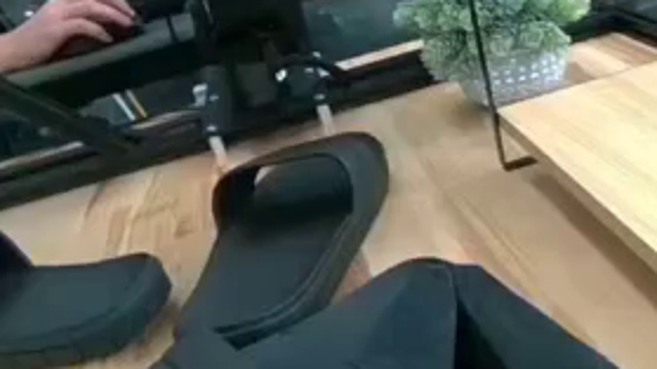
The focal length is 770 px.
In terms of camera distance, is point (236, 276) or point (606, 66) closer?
point (236, 276)

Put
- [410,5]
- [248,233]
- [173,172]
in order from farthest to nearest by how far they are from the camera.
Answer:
[173,172], [410,5], [248,233]

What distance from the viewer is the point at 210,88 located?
0.768 meters

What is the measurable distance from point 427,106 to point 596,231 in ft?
0.969

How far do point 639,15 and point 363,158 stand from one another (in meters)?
0.371

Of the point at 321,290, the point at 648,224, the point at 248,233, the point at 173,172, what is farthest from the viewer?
the point at 173,172

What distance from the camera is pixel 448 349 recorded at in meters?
0.078

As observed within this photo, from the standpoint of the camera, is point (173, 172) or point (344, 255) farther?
point (173, 172)

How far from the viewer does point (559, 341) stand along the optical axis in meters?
0.078

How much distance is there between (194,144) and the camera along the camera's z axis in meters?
0.763

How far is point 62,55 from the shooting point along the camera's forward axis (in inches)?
41.22

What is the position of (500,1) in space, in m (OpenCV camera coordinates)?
(0.133, -0.142, 0.577)

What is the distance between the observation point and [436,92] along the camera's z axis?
2.407 ft

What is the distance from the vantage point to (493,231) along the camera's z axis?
471mm

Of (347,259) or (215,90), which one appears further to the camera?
(215,90)

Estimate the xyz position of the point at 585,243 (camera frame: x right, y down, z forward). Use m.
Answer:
(0.148, 0.034, 0.429)

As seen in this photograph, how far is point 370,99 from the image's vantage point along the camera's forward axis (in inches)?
30.16

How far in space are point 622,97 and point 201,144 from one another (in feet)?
1.388

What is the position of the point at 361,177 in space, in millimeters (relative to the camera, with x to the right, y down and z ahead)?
(23, -5, 513)

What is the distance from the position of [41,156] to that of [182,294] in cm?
39.0

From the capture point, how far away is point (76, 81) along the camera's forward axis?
103.5 cm

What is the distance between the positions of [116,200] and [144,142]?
9.8cm

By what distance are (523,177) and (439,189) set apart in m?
0.061
